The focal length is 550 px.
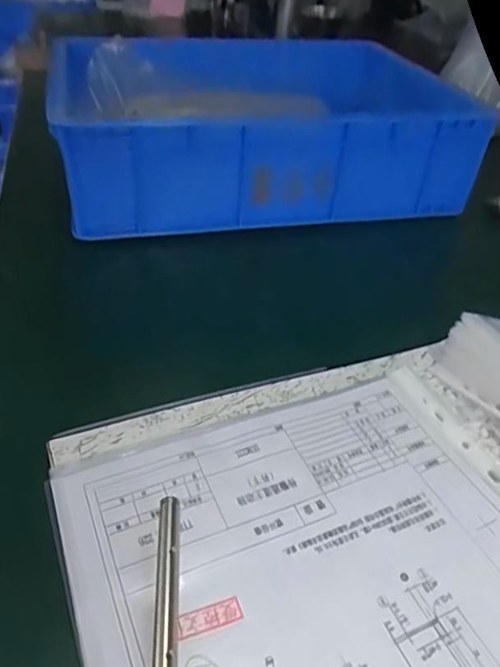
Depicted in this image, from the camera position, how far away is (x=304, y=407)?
1.131 feet

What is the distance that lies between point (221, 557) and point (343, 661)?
69 millimetres

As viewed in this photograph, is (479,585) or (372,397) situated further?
(372,397)

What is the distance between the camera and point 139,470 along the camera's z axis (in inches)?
11.68

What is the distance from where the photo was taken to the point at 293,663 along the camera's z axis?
0.230 metres

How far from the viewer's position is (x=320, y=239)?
0.539 m

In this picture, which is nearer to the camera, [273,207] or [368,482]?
[368,482]

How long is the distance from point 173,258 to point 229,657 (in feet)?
1.179

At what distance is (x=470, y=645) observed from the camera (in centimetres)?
24.0

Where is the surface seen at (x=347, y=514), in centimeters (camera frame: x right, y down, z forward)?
(5.1, 9.5, 28.6)

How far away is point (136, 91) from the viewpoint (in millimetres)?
681

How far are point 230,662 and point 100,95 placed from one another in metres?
0.608

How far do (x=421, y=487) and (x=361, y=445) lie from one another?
0.041 m

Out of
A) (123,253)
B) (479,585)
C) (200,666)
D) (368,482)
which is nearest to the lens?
(200,666)

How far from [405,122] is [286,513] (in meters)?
0.365

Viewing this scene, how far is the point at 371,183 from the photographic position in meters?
0.523

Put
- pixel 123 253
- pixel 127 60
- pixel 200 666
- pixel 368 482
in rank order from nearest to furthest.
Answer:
1. pixel 200 666
2. pixel 368 482
3. pixel 123 253
4. pixel 127 60

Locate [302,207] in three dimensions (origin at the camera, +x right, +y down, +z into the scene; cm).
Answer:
(5.1, -12.2, 52.7)

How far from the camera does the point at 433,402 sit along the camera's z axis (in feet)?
1.160

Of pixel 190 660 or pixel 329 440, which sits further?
pixel 329 440

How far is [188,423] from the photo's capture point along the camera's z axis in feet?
1.090

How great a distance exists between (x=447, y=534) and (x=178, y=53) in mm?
624

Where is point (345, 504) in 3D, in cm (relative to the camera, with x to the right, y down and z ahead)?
(5.1, 9.1, 29.1)
